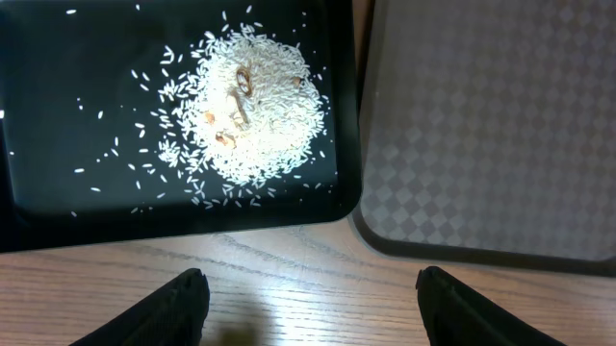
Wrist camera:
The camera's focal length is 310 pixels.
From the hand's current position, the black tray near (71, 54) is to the left.
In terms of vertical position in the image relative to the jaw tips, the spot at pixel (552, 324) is further down.
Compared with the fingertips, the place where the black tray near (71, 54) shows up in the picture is higher.
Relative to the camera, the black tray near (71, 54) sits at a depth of 23.5 centimeters.
